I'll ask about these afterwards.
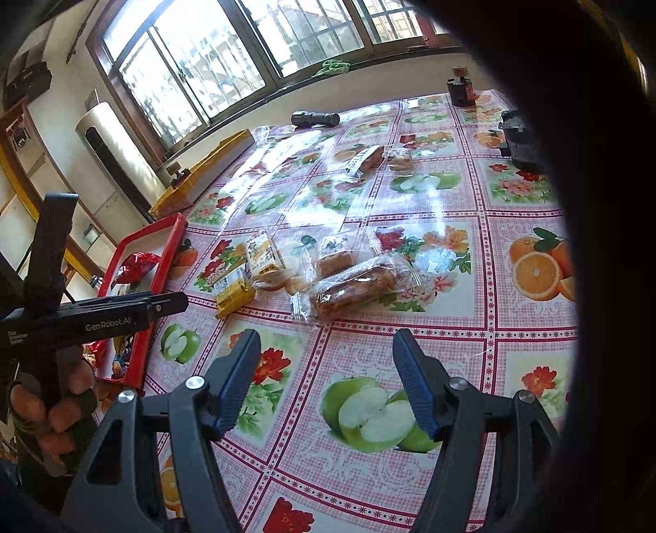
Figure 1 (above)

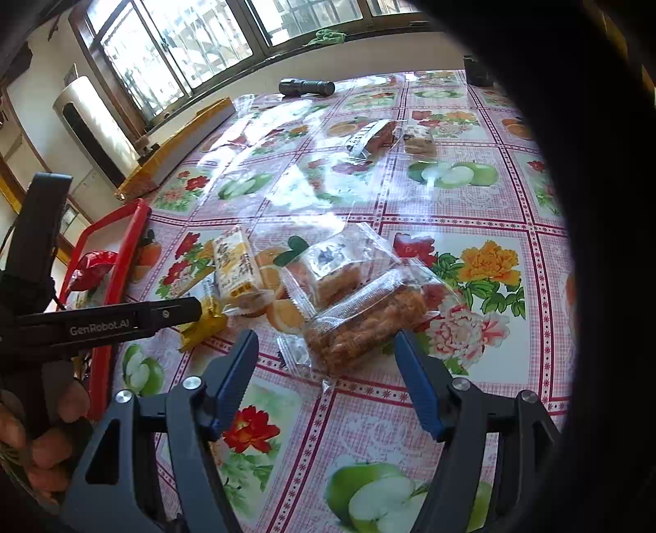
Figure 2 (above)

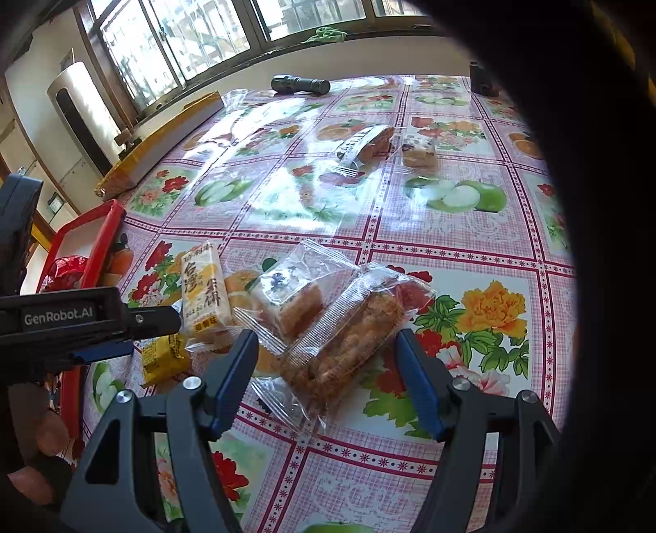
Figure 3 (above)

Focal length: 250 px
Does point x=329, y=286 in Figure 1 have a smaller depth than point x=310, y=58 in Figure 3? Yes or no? Yes
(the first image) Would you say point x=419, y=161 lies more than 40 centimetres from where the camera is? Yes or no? No
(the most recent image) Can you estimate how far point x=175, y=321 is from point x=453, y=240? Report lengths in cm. 18.6 centimetres
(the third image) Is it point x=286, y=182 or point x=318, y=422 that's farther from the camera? Point x=286, y=182
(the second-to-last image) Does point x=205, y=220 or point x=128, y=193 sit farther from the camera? Point x=128, y=193
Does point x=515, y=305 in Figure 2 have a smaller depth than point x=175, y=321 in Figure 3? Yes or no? Yes
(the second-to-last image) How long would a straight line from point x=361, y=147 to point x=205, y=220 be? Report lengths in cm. 19.7 centimetres
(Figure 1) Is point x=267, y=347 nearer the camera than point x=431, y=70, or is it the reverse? Point x=267, y=347
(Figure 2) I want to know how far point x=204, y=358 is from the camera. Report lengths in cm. 16.6 centimetres
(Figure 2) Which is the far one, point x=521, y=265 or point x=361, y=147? Point x=361, y=147
